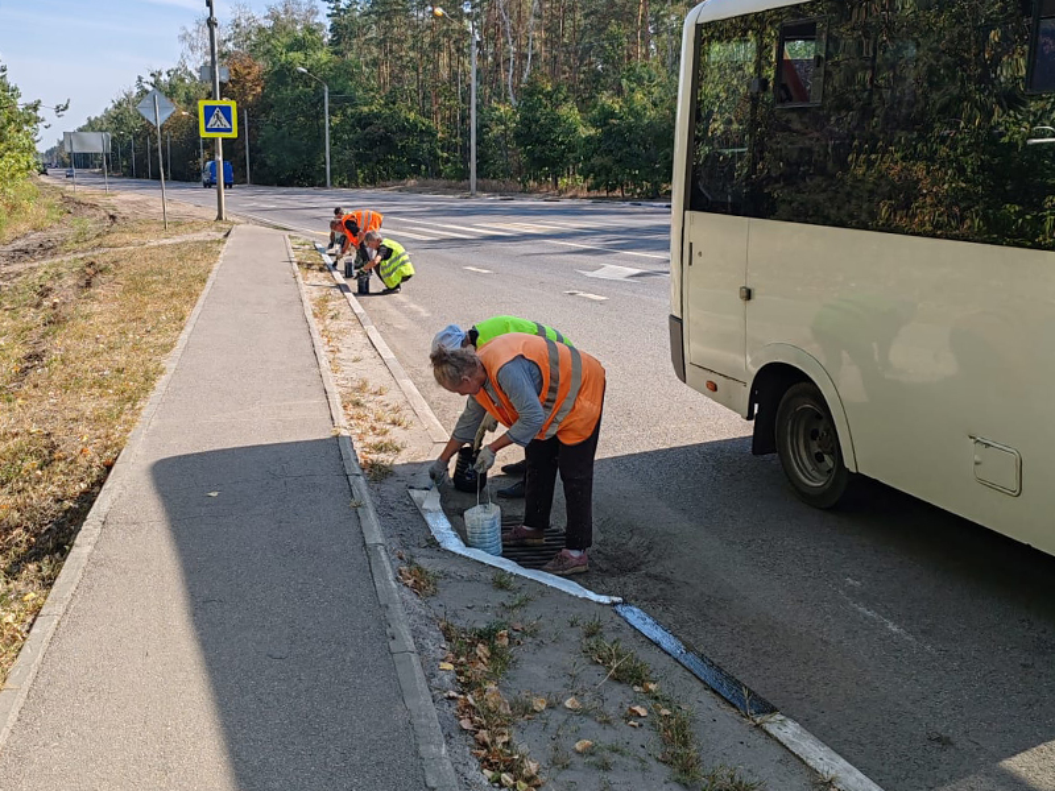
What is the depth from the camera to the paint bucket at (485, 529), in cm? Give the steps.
Edge pixels: (490, 502), (490, 555)
Actual size across the line of sight ≈ 29.5 cm
Size in pixels = 555 − 502 = 53 px
Focal length ≈ 1040 px
Depth = focal length × actual size ÷ size in pixels = 1040 × 29.5 ÷ 53 = 578.9 cm
